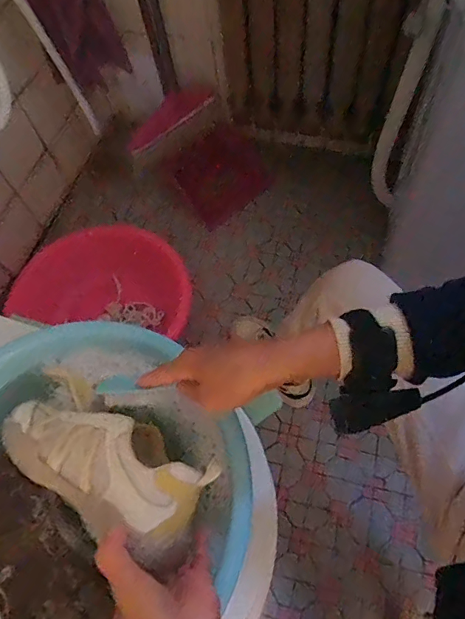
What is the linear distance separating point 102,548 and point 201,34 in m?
0.995

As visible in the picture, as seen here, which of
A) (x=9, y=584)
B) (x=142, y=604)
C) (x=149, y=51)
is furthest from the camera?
(x=149, y=51)

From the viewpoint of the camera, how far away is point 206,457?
0.458 metres

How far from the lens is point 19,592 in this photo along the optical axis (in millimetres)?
408

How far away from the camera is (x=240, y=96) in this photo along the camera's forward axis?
1.004 metres

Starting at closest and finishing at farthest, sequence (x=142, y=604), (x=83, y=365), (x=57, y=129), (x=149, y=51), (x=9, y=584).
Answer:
(x=142, y=604), (x=9, y=584), (x=83, y=365), (x=149, y=51), (x=57, y=129)

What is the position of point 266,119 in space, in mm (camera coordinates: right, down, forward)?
(82, -466, 1038)

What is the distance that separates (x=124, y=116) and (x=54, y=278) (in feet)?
1.396

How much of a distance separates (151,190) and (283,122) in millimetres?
392

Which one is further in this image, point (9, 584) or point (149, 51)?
point (149, 51)

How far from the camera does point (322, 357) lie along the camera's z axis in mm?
347

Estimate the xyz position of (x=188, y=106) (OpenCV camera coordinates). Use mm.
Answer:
(-107, -502, 1061)

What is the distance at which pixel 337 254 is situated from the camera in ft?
3.383

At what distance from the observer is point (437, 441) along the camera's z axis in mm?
506

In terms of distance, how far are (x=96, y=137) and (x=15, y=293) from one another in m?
0.425

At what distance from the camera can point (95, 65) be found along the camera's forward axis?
94.3 centimetres

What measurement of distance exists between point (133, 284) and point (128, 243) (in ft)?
0.332

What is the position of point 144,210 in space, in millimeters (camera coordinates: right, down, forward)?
(-239, -274, 1209)

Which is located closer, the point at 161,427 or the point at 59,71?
the point at 161,427

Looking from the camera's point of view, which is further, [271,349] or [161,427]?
[161,427]

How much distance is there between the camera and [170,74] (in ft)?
3.270

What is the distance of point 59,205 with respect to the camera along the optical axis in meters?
1.171

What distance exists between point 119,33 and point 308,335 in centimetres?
88.0
